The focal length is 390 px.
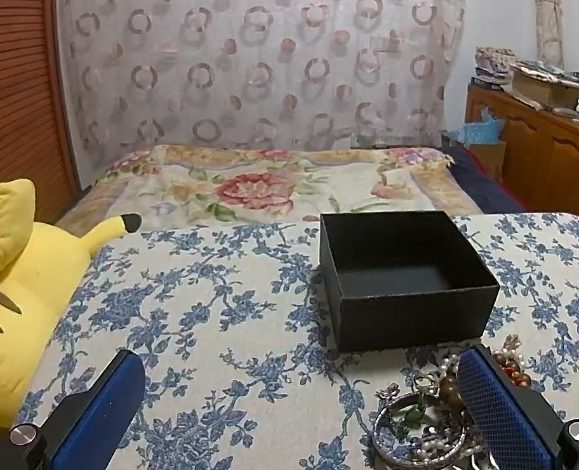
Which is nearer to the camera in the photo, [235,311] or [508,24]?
[235,311]

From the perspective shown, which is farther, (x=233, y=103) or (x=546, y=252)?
(x=233, y=103)

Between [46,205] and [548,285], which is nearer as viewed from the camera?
[548,285]

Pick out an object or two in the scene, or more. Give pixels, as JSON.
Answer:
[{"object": "dark metal bangle", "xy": [421, 435]}]

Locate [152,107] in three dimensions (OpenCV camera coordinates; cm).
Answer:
(-78.7, -72.8, 205.3)

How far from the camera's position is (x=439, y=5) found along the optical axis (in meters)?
1.87

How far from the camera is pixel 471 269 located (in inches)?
12.36

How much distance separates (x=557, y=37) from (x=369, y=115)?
126.1 centimetres

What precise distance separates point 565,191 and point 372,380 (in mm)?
1655

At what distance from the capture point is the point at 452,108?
7.272ft

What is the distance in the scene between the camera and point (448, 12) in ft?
6.19

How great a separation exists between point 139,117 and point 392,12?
1.56 meters

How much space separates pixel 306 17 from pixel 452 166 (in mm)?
1185

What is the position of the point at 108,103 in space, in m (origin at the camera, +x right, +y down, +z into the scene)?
(-1.051, -0.762, 2.006)

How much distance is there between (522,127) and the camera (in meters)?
1.68

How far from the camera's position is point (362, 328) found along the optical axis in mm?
278

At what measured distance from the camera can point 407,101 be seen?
84.77 inches

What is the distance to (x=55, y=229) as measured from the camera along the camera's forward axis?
63.4cm
